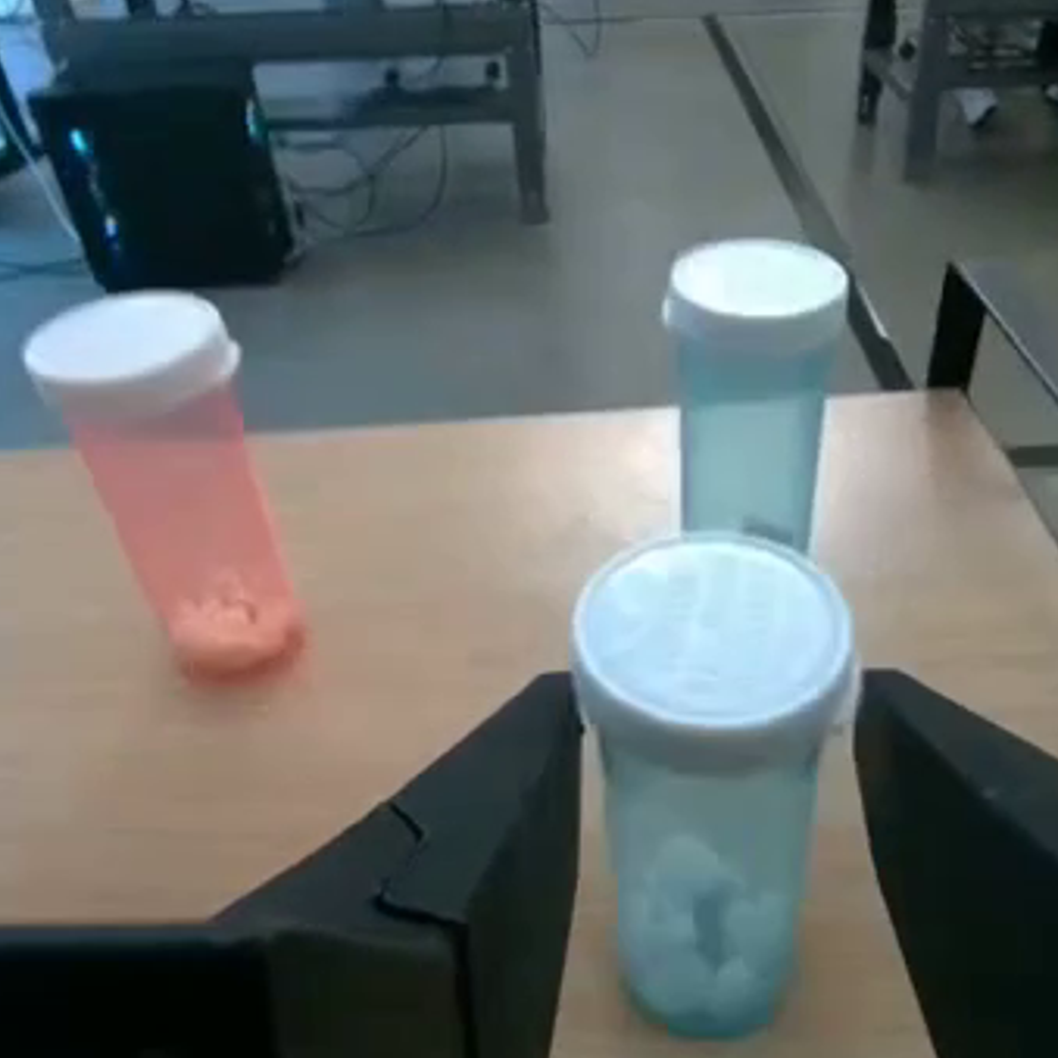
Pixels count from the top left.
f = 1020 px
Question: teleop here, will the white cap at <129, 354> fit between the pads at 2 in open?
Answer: yes

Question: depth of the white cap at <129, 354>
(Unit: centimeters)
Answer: Its depth is about 13.7 cm.

